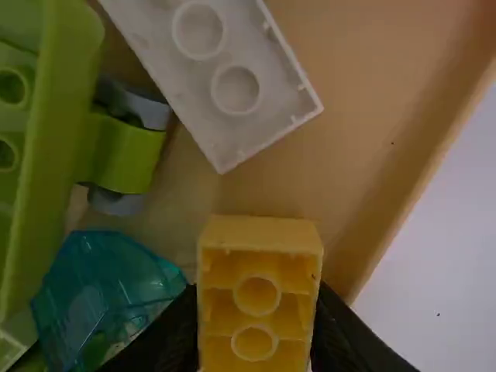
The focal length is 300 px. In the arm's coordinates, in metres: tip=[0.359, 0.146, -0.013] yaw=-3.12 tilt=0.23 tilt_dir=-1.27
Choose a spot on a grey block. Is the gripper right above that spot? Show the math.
Grey block: at (209, 74)
Where the gripper would land: (256, 298)
Error right in the picture: about -0.011 m
Error up in the picture: about 0.066 m
Picture right, in the arm's axes = (cos(yaw), sin(yaw)) = (cos(-3.12), sin(-3.12)) = (-1.000, -0.022)
Picture up, in the arm's axes = (-sin(yaw), cos(yaw)) = (0.022, -1.000)
Move = error right * picture right + error up * picture up = -0.011 * (-1.000, -0.022) + 0.066 * (0.022, -1.000) = (0.012, -0.066) m
New position = tip + move = (0.359, 0.146) + (0.012, -0.066) = (0.371, 0.080) m
Length of the move = sqrt(0.012^2 + (-0.066)^2) = 0.067 m
Lined up (within 0.02 m)? 0.067 >= 0.02, so no
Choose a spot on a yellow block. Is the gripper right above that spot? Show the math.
Yellow block: at (260, 271)
Where the gripper would land: (256, 298)
Error right in the picture: about 0.001 m
Error up in the picture: about 0.018 m
Picture right, in the arm's axes = (cos(yaw), sin(yaw)) = (cos(-3.12), sin(-3.12)) = (-1.000, -0.022)
Picture up, in the arm's axes = (-sin(yaw), cos(yaw)) = (0.022, -1.000)
Move = error right * picture right + error up * picture up = 0.001 * (-1.000, -0.022) + 0.018 * (0.022, -1.000) = (-0.001, -0.018) m
New position = tip + move = (0.359, 0.146) + (-0.001, -0.018) = (0.358, 0.128) m
Length of the move = sqrt((-0.001)^2 + (-0.018)^2) = 0.018 m
Lined up (within 0.02 m)? 0.018 < 0.02, so yes
